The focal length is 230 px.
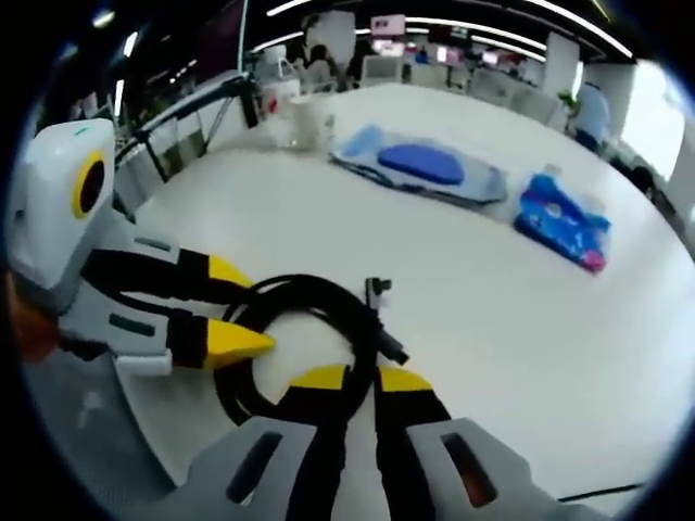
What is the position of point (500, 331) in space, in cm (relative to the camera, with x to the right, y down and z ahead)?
(9.9, 4.7, 13.3)

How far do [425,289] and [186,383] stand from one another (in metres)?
0.19

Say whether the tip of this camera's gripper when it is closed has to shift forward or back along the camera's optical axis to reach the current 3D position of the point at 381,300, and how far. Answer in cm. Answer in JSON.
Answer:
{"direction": "forward", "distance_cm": 2.8}

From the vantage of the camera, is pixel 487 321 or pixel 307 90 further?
pixel 307 90

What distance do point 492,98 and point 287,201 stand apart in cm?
299.4

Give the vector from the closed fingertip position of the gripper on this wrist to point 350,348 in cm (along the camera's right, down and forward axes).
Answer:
(-1.6, -0.3, 0.8)

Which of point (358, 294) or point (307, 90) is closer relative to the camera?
point (358, 294)

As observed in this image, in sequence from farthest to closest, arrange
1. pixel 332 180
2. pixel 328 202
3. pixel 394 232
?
pixel 332 180 > pixel 328 202 > pixel 394 232

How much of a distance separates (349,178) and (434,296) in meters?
0.17

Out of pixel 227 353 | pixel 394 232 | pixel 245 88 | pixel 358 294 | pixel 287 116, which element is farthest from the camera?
pixel 245 88

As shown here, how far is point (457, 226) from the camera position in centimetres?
19.7

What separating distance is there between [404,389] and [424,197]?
19.4 cm

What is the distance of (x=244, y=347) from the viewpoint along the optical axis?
0.11 meters

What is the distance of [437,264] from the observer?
172mm

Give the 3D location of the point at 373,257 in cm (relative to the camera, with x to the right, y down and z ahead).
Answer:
(1.2, -0.5, 17.9)

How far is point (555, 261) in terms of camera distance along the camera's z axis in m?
0.17

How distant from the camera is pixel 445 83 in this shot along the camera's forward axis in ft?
7.88

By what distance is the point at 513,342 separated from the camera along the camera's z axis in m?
0.13

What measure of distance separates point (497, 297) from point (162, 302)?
293 millimetres

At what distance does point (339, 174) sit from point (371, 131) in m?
0.10

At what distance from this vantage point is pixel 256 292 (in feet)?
0.48

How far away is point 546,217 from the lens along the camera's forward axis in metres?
0.18

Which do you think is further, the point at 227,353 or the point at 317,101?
the point at 317,101

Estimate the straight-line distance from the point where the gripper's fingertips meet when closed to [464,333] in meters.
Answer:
0.06

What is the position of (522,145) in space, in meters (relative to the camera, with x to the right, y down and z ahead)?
(0.350, -0.252, 0.347)

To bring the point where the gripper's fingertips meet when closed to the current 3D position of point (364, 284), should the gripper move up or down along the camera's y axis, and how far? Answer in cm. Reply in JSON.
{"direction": "up", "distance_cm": 4.0}

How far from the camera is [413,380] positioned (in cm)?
8.6
